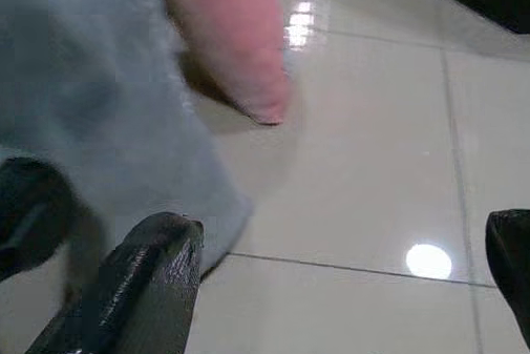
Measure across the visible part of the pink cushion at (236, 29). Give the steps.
Real size ≈ 14.8 cm
Opposite edges: (189, 44), (281, 16)
Apparent size = sqrt((281 - 189)^2 + (44 - 16)^2) = 96 px
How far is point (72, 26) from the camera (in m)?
0.317
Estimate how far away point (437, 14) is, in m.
0.953
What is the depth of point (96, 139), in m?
0.361
